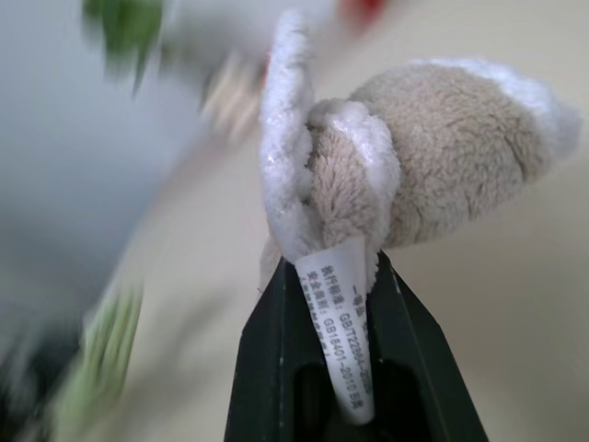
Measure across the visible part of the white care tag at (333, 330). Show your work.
True size ≈ 2.5 cm
Edge pixels: (329, 248), (338, 401)
Size in pixels = sqrt((338 - 329)^2 + (401 - 248)^2) = 153 px
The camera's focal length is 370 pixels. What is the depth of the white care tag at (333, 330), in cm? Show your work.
Depth = focal length * true size / size in pixels = 370 * 2.5 / 153 = 6.0 cm
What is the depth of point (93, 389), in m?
0.432
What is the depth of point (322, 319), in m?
0.061
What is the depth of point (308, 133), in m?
0.071
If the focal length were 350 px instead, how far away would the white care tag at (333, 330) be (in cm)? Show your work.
Depth = focal length * true size / size in pixels = 350 * 2.5 / 153 = 5.7 cm
